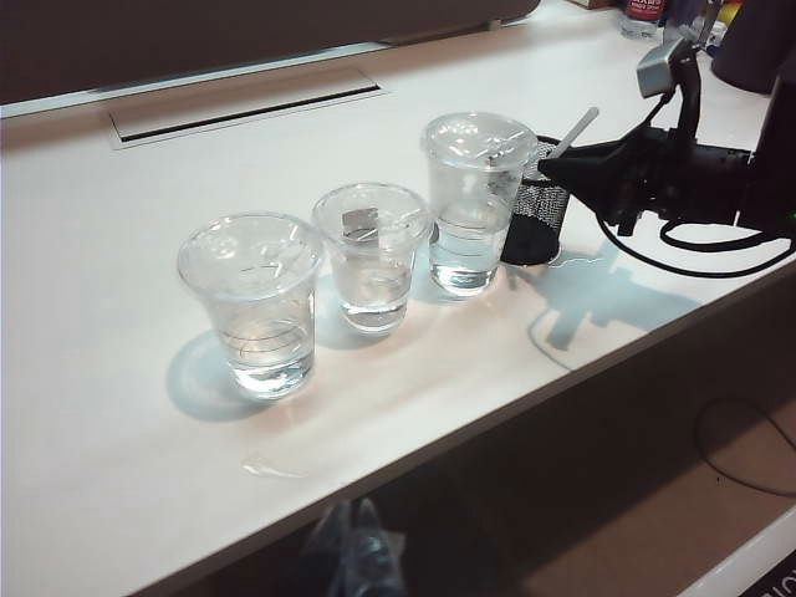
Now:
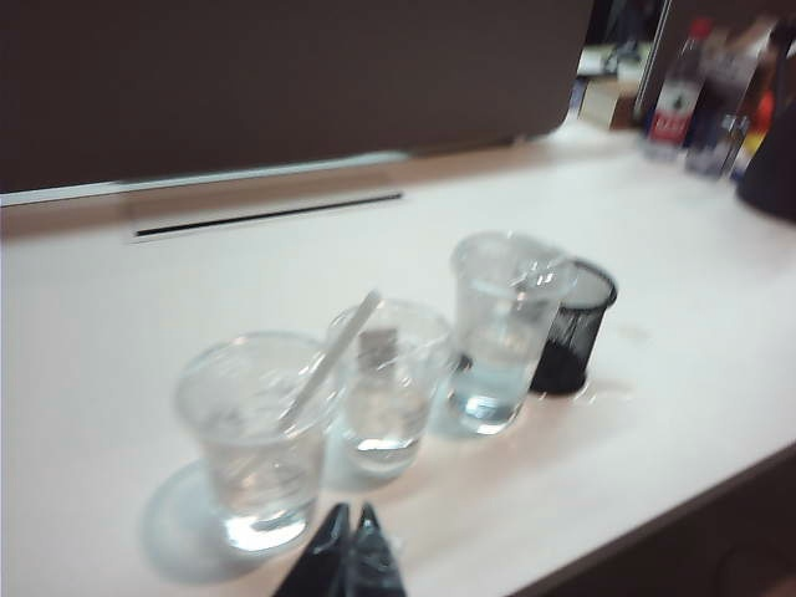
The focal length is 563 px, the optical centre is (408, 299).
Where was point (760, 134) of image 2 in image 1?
[735, 6]
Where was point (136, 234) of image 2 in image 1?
[122, 140]
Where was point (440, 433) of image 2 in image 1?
[424, 298]
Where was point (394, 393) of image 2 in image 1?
[377, 262]
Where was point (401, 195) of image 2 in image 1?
[378, 86]
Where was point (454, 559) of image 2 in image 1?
[437, 395]
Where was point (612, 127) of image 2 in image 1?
[591, 5]
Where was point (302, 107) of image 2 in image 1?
out of view
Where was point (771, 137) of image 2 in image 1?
[745, 8]
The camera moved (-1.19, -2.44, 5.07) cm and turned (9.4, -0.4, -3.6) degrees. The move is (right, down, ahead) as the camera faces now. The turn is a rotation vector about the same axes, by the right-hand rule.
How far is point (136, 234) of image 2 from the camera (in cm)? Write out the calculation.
In image 1: (122, 140)
Lens distortion: small
Without the rotation = (122, 140) rotated by (-9.4, 0.4, 3.6) degrees = (144, 220)
Parallax in y = 220 - 234 = -14 px
Pixels from centre = 220 - 299 = -79 px
Depth = (focal length * move down - pixels from centre * move ahead) / parallax = (563 * (-2.44) - (-79) * 5.07) / (-14) = (-1373.72 - (-400.53)) / (-14) = -973.19 / (-14) = 69.5 cm
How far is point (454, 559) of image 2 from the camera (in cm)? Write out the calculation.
In image 1: (437, 395)
Lens distortion: small
Without the rotation = (437, 395) rotated by (-9.4, 0.4, 3.6) degrees = (433, 496)
Parallax in y = 496 - 559 = -63 px
Pixels from centre = 496 - 299 = 197 px
Depth = (focal length * move down - pixels from centre * move ahead) / parallax = (563 * (-2.44) - 197 * 5.07) / (-63) = (-1373.72 - 998.79) / (-63) = -2372.51 / (-63) = 37.7 cm
